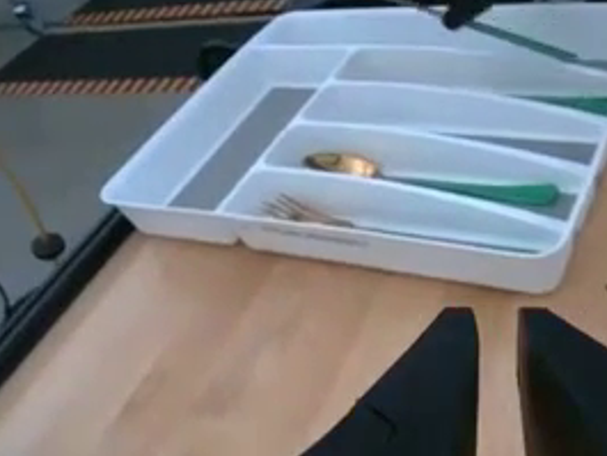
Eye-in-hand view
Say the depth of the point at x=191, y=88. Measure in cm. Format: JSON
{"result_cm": 276.3}
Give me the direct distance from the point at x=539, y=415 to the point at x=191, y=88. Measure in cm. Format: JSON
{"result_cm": 275.8}
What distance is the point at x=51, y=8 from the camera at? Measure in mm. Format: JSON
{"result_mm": 3905}
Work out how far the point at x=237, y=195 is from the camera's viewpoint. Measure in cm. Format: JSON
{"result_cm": 57.5}
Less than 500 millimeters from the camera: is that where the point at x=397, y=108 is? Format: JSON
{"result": false}
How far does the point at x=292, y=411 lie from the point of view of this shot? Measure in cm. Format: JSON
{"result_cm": 46.0}
